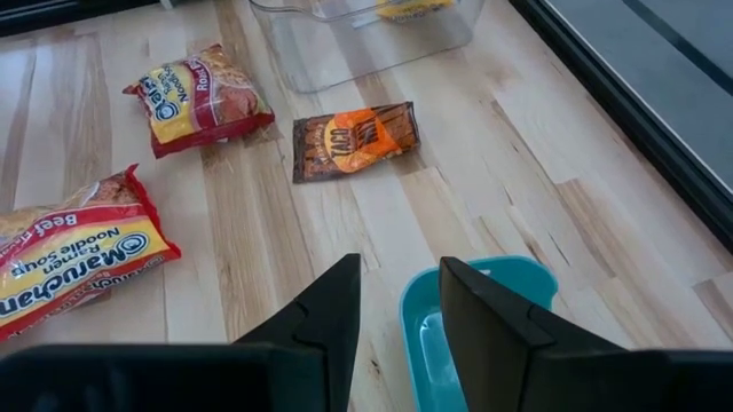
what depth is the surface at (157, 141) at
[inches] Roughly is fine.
13
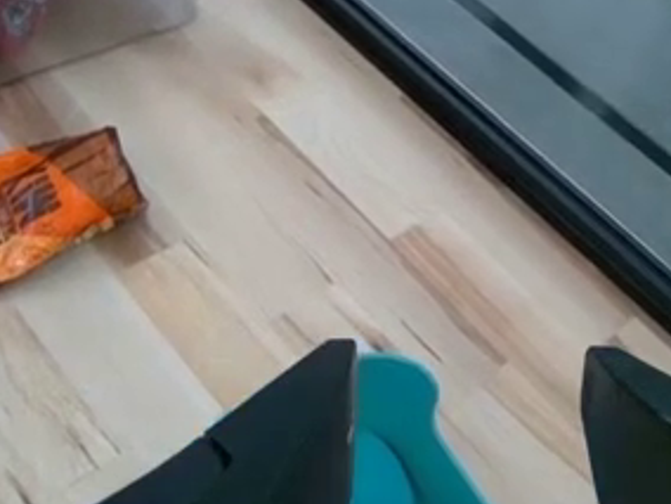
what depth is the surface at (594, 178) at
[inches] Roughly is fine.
75
